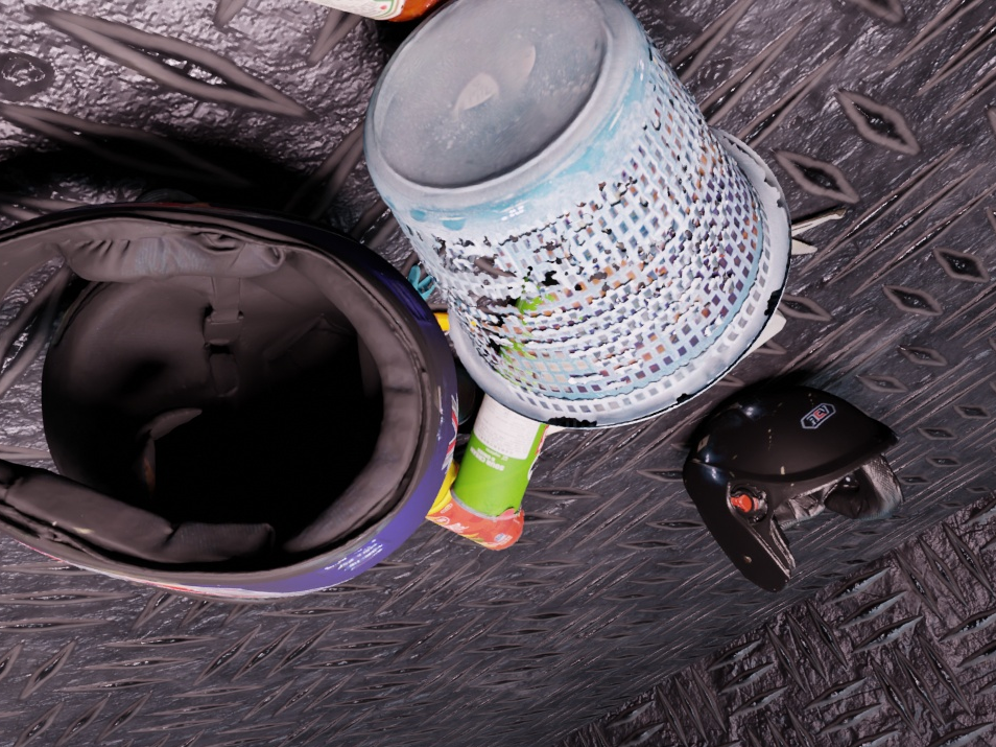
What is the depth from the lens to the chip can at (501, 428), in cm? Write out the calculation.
Opposite edges: (455, 306), (460, 504)
True size across the view ≈ 18.2 cm
Apparent size = √((460 - 455)² + (504 - 306)²) = 198 px
Focal length ≈ 960 px
Distance = focal length × true size / apparent size = 960 × 18.2 / 198 = 88.2 cm
